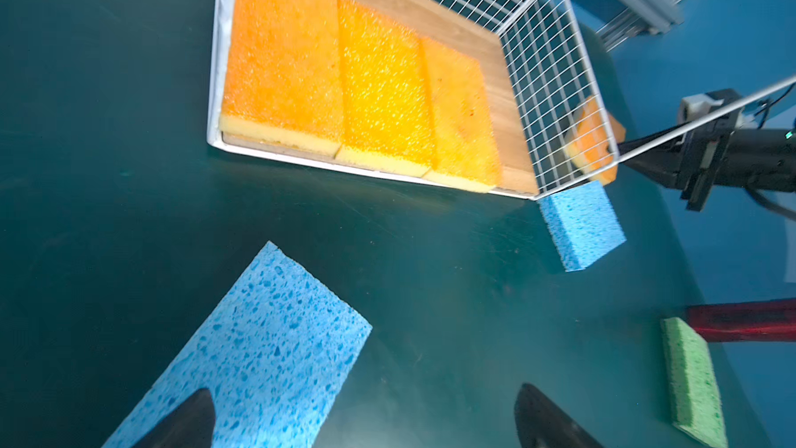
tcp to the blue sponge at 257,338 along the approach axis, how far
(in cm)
Approximately 4.9 centimeters.

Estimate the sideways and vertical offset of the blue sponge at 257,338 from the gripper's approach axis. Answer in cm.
Aligning the claw with the blue sponge at 257,338 in the gripper's own frame takes 5.1 centimeters left and 2.3 centimeters down.

